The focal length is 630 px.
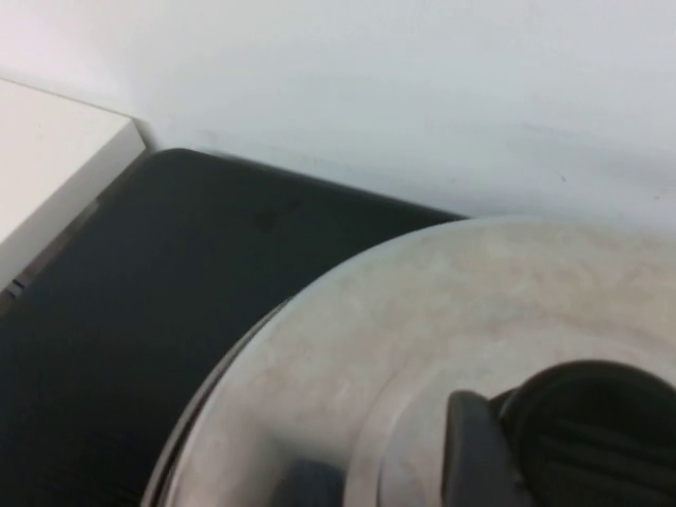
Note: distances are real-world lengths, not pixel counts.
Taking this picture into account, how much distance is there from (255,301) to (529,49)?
17.5 centimetres

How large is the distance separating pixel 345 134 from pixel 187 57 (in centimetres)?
10.3

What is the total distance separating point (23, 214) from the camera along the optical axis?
1.214ft

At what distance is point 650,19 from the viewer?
23.8 centimetres

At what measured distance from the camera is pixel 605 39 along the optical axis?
0.25 metres

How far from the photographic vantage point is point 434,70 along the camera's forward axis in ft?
0.98

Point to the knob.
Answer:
(592, 424)

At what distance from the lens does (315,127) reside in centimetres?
36.2

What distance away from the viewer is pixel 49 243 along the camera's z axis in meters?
0.38

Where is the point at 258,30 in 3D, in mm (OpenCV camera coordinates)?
(-36, -118, 327)

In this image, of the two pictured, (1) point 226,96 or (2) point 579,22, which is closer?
(2) point 579,22

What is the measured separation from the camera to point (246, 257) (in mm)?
345

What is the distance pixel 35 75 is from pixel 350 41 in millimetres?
270

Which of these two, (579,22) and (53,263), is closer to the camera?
(579,22)

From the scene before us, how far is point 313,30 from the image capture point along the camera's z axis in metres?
0.31

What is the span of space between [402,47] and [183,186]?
0.16m

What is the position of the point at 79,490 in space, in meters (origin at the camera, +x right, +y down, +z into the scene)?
(-0.107, 0.099, 0.276)

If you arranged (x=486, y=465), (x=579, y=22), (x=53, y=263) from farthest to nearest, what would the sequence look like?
(x=53, y=263) > (x=579, y=22) > (x=486, y=465)
